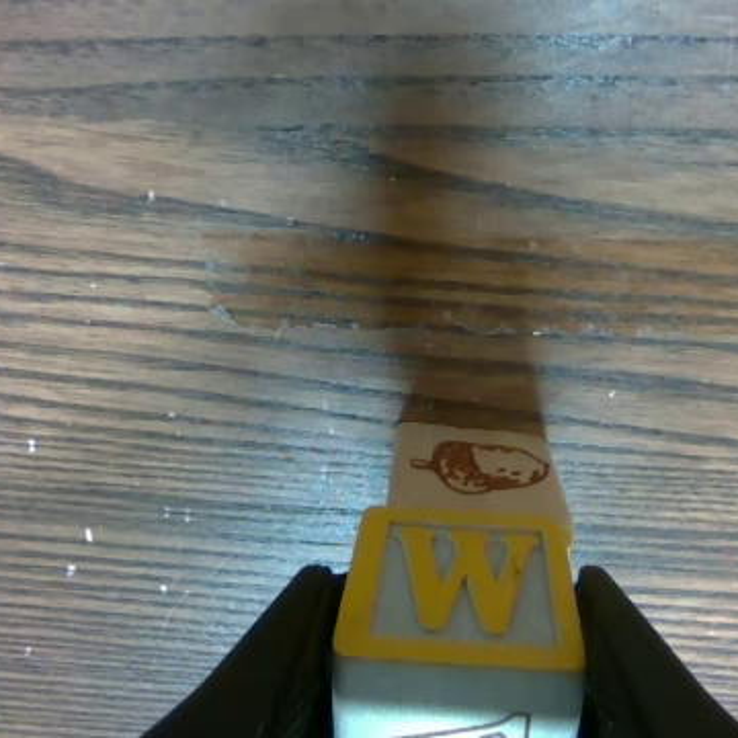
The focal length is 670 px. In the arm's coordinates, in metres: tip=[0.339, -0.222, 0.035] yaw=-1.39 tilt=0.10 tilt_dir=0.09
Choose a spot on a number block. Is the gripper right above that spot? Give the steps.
Number block: at (460, 648)
Where the gripper would land: (429, 606)
Error right in the picture: about 0.004 m
Error up in the picture: about 0.005 m (as if seen from straight overhead; perspective puts the point's pixel below the landing spot)
Picture right, in the arm's axes = (cos(yaw), sin(yaw)) = (cos(-1.39), sin(-1.39)) = (0.180, -0.984)
Picture up, in the arm's axes = (-sin(yaw), cos(yaw)) = (0.984, 0.180)
Move = error right * picture right + error up * picture up = 0.004 * (0.180, -0.984) + 0.005 * (0.984, 0.180) = (0.006, -0.003) m
Target = tip + move = (0.339, -0.222) + (0.006, -0.003) = (0.345, -0.225) m
Length of the move = sqrt(0.006^2 + (-0.003)^2) = 0.007 m
Lined up (within 0.02 m)? 0.007 < 0.02, so yes
